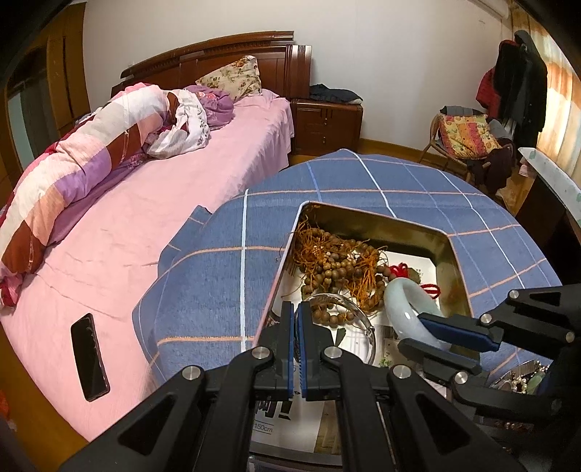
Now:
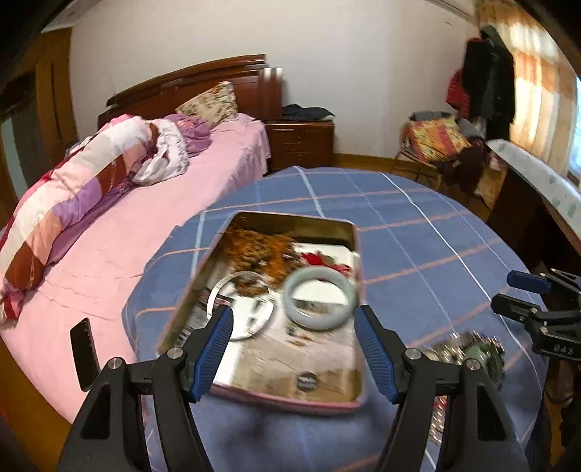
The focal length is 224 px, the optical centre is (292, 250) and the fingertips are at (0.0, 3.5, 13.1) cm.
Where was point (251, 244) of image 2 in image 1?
[324, 248]
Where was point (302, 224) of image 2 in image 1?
[378, 226]
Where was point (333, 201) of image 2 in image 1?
[400, 197]
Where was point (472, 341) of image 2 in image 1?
[534, 371]
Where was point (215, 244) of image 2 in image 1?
[287, 249]
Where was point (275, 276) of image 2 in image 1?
[362, 296]
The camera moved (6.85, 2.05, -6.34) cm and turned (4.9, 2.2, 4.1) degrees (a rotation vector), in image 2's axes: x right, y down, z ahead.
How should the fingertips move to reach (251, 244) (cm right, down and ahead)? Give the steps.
Same point in image 1: (324, 248)
Lens distortion: small
With the camera's turn undone = (324, 248) rotated by (-4.9, -2.2, -4.1) degrees = (316, 265)
Disparity in x = 316 - 251 = 65 px
Pixels from centre = 316 - 292 = 24 px
Depth = (focal length × move right - pixels from centre × move ahead) / disparity = (224 × 6.85 - 24 × (-6.34)) / 65 = (1534.4 - (-152.16)) / 65 = 1686.56 / 65 = 25.9 cm
Right of the camera = (x - centre x) × depth / focal length = (251 - 292) × 25.9 / 224 = -4.7 cm
Down from the camera = (y - centre y) × depth / focal length = (244 - 250) × 25.9 / 224 = -0.7 cm
Offset = (right, down, depth) - fingertips = (-4.7, -0.7, 25.9) - (0.0, 3.5, 13.1) = (-4.7, -4.2, 12.8) cm
Would the fingertips close on that exact spot? no
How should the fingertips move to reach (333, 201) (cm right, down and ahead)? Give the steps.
Same point in image 1: (400, 197)
Lens distortion: too large to triangulate
Estimated depth ≈ 36.1 cm
Right of the camera ≈ 6.8 cm
Down from the camera ≈ -8.2 cm
Offset = (right, down, depth) - fingertips = (6.8, -8.2, 36.1) - (0.0, 3.5, 13.1) = (6.8, -11.7, 23.0) cm
Would the fingertips close on that exact spot? no
